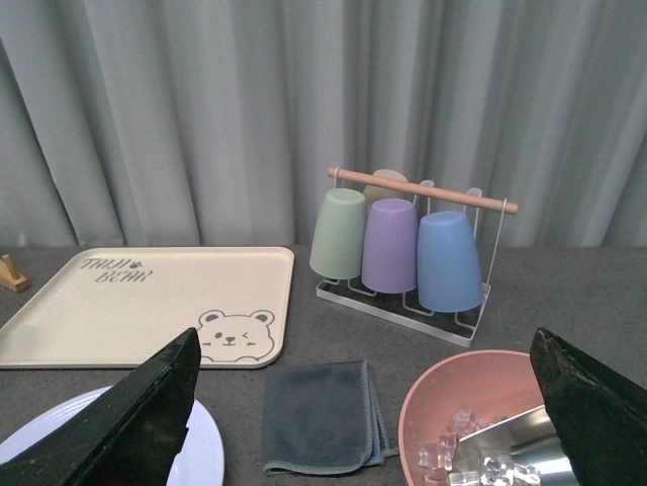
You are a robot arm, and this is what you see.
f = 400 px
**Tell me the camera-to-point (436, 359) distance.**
It's roughly 19.6 inches from the lens.

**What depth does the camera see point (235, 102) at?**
Approximately 24.0 inches.

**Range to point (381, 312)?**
Depth: 22.3 inches.

